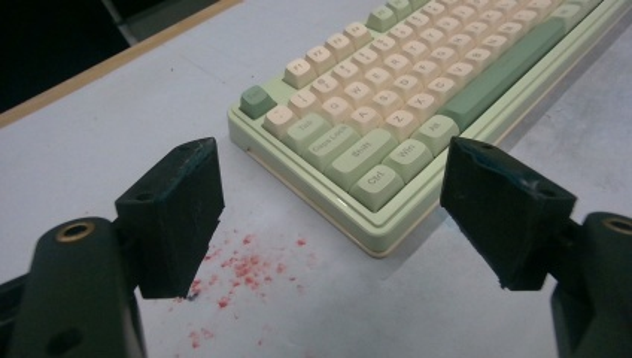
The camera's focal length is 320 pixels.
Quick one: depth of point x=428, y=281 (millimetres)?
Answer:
The depth is 151 mm.
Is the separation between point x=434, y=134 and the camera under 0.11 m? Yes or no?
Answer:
no
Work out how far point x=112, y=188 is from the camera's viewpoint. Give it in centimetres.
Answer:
The camera is 23.7 cm from point x=112, y=188.
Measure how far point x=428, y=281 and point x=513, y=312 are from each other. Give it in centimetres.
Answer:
Estimated: 3.5 cm.
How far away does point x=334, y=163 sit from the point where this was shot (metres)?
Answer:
Roughly 0.169 m.
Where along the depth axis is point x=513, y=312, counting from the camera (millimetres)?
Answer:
Estimated at 135 mm.
